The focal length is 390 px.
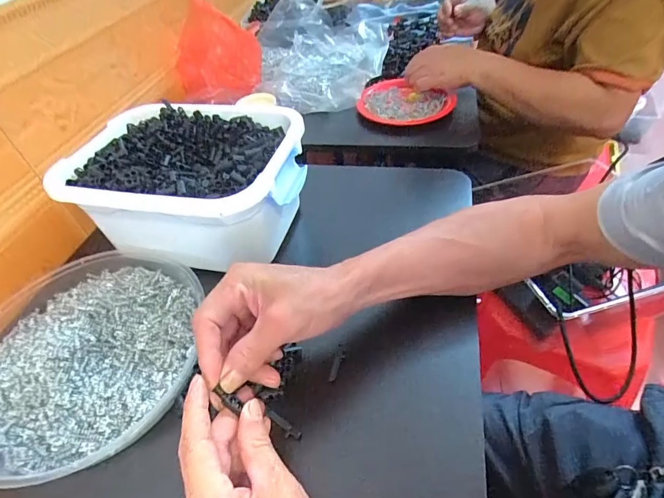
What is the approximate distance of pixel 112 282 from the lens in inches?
16.32

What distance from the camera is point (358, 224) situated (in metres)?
0.545

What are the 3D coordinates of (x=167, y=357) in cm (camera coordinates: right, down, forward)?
(-15.3, 10.1, 36.5)

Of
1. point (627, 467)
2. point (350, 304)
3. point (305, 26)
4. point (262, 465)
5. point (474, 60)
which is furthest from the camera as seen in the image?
point (305, 26)

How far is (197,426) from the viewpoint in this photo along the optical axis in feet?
0.769

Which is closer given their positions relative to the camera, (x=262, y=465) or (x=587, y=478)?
(x=262, y=465)

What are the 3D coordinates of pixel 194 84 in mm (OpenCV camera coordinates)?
(-238, -284, 677)

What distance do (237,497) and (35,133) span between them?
0.465 m

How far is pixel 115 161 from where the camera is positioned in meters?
0.408

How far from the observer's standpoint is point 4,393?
1.172 feet

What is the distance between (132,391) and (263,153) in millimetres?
257

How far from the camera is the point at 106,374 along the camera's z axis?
1.146 ft

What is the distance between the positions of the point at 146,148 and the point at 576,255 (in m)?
0.466

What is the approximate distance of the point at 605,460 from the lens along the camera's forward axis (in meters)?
0.417

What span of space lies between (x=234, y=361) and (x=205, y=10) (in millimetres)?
568

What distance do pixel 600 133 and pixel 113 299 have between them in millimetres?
715

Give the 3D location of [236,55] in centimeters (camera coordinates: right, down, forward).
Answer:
(-16.4, -33.1, 67.0)

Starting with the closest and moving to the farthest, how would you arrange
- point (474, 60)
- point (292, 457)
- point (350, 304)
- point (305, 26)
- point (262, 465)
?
1. point (262, 465)
2. point (350, 304)
3. point (292, 457)
4. point (474, 60)
5. point (305, 26)

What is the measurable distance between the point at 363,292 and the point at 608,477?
0.342 metres

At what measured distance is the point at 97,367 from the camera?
0.353 m

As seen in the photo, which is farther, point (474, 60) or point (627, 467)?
point (474, 60)

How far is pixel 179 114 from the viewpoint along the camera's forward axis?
0.492 m

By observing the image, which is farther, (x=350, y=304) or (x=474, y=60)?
(x=474, y=60)
